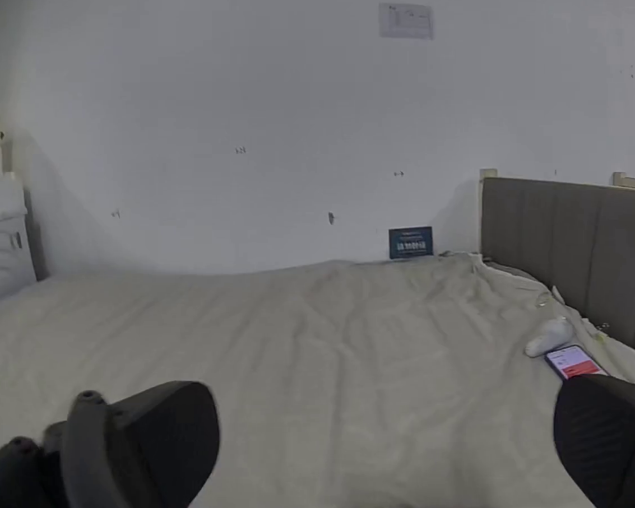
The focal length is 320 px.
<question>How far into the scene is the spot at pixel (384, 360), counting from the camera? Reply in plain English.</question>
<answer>It's about 57 centimeters away.</answer>
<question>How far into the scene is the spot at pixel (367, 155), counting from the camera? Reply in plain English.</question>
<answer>It's about 116 centimeters away.</answer>
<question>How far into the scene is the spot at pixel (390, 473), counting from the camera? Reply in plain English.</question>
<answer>It's about 33 centimeters away.</answer>
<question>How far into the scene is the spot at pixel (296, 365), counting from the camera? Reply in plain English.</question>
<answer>It's about 59 centimeters away.</answer>
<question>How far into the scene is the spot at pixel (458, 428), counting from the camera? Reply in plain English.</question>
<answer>It's about 38 centimeters away.</answer>
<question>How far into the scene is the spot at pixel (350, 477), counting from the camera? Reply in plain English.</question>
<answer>It's about 34 centimeters away.</answer>
